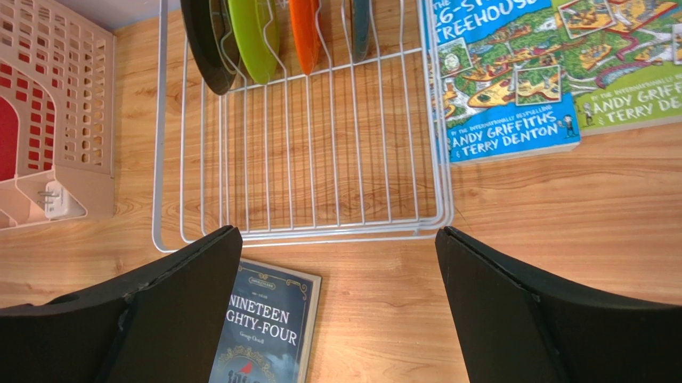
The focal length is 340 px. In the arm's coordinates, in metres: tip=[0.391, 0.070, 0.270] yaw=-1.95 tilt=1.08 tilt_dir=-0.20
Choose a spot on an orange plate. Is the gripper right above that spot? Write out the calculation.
Orange plate: at (306, 22)
Going straight down, the gripper lands at: (410, 241)
Offset right in the picture ≈ -0.078 m
Offset up in the picture ≈ 0.214 m
Picture right, in the arm's axes = (cos(yaw), sin(yaw)) = (cos(-1.95), sin(-1.95)) = (-0.370, -0.929)
Picture up, in the arm's axes = (-sin(yaw), cos(yaw)) = (0.929, -0.370)
Move = offset right × picture right + offset up × picture up = -0.078 × (-0.370, -0.929) + 0.214 × (0.929, -0.370) = (0.228, -0.007) m
Goal = tip + move = (0.391, 0.070) + (0.228, -0.007) = (0.619, 0.063) m
Length of the move = √(0.228² + (-0.007)²) = 0.228 m
Lined up (within 0.02 m)? 0.228 ≥ 0.02, so no
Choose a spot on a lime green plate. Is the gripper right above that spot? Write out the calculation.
Lime green plate: at (252, 17)
Going straight down, the gripper lands at: (410, 241)
Offset right in the picture ≈ -0.136 m
Offset up in the picture ≈ 0.229 m
Picture right, in the arm's axes = (cos(yaw), sin(yaw)) = (cos(-1.95), sin(-1.95)) = (-0.370, -0.929)
Picture up, in the arm's axes = (-sin(yaw), cos(yaw)) = (0.929, -0.370)
Move = offset right × picture right + offset up × picture up = -0.136 × (-0.370, -0.929) + 0.229 × (0.929, -0.370) = (0.263, 0.042) m
Goal = tip + move = (0.391, 0.070) + (0.263, 0.042) = (0.654, 0.112) m
Length of the move = √(0.263² + 0.042²) = 0.266 m
Lined up (within 0.02 m)? 0.266 ≥ 0.02, so no
